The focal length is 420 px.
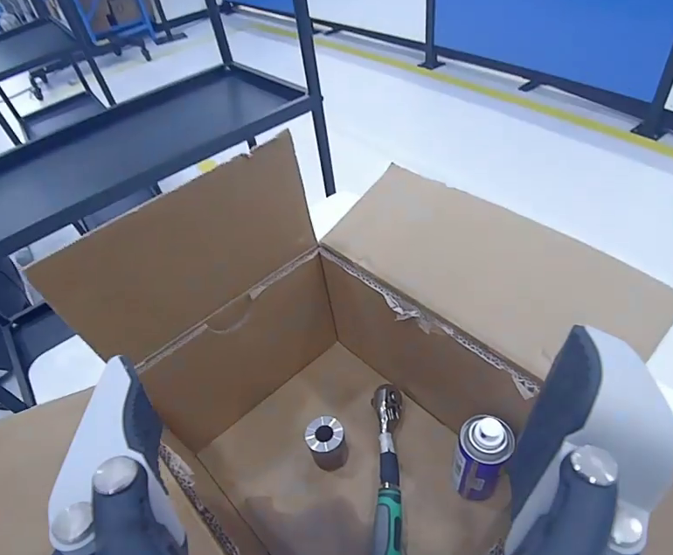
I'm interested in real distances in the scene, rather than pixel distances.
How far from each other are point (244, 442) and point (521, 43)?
2.590 meters

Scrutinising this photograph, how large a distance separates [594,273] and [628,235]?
141.7 centimetres

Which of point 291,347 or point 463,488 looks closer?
point 463,488

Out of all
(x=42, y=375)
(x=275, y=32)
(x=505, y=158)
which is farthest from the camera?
(x=275, y=32)

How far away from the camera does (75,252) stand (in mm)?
308

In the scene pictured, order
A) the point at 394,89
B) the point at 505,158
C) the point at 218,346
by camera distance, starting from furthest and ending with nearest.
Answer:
the point at 394,89 → the point at 505,158 → the point at 218,346

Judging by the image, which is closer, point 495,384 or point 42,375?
point 495,384

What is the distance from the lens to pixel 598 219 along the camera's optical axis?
151.1 cm

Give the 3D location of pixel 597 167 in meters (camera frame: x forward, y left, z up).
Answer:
(1.760, -1.131, 0.470)

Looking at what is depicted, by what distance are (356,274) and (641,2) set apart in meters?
2.281

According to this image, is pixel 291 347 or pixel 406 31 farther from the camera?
pixel 406 31

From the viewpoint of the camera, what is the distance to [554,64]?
220.5 cm

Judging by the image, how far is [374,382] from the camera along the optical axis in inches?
19.03

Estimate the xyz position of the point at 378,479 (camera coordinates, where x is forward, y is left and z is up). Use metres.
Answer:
(0.403, -0.041, -0.203)

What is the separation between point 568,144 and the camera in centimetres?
190.7

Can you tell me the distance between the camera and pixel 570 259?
32.8 cm

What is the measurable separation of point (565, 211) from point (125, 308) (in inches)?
64.29

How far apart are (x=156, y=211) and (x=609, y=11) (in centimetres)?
242.9

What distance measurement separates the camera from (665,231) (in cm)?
143.3

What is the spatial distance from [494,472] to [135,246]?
1.088 feet

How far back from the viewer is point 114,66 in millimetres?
3384

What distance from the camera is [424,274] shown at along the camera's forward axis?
14.73 inches

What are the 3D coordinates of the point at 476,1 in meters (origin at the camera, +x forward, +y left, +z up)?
(2.361, -0.782, 1.534)
